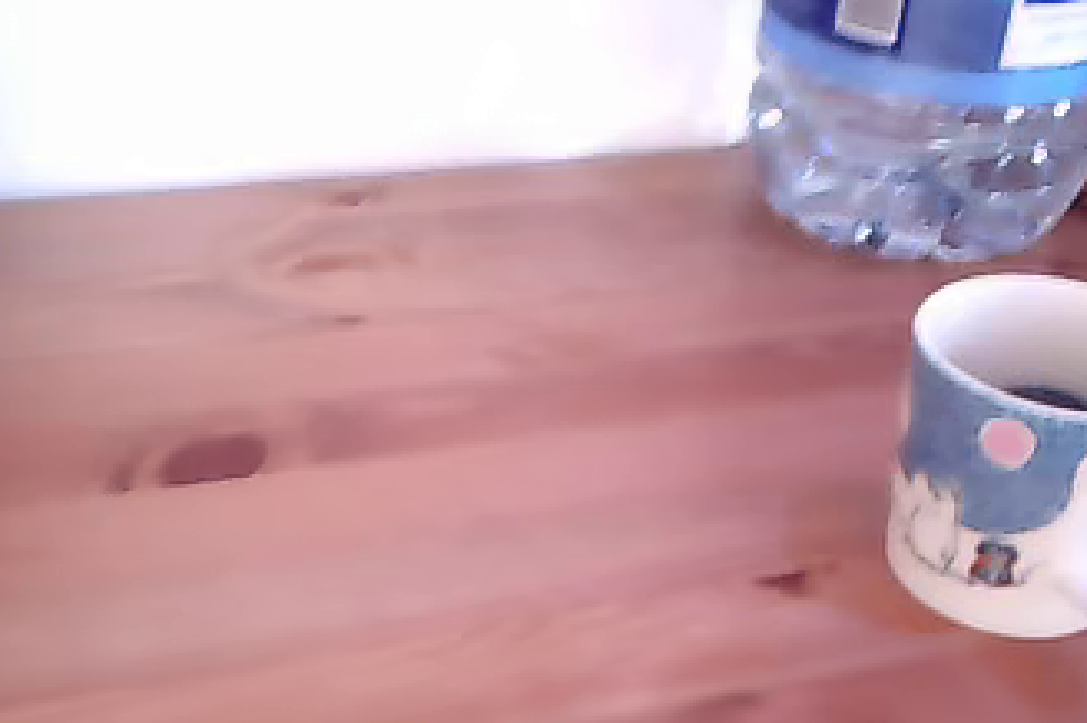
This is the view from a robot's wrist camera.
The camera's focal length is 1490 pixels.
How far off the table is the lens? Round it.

The camera is at 28 cm.

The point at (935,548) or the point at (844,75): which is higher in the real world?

It's the point at (844,75).

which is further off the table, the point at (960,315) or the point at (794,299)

The point at (960,315) is higher.

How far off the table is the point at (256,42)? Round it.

It's 6 cm up.

